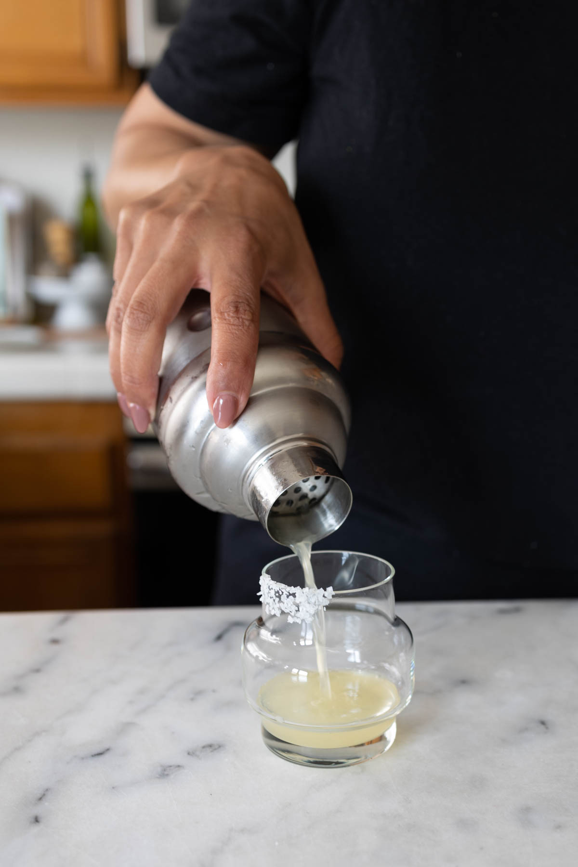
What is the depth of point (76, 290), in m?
2.287
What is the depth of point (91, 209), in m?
2.410
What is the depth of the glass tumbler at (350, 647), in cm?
48.5
